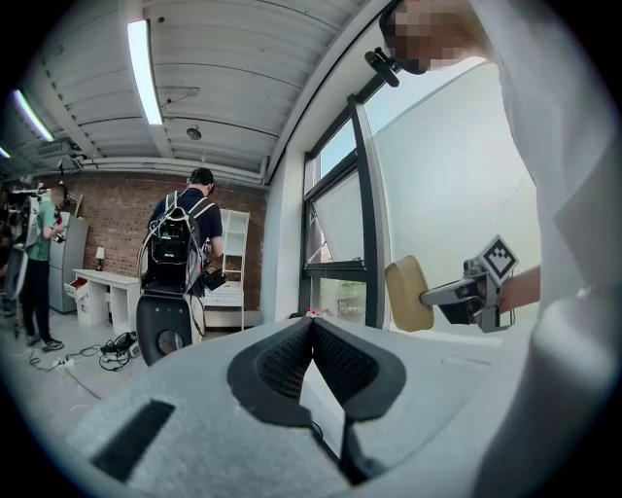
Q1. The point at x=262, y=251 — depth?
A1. Roughly 96.7in.

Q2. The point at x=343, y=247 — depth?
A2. Roughly 51.6in.

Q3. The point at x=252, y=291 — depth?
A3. Roughly 90.0in.

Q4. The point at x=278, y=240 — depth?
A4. Roughly 58.8in.

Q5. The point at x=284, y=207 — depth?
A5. Roughly 61.3in.

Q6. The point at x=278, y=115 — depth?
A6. Roughly 58.1in.

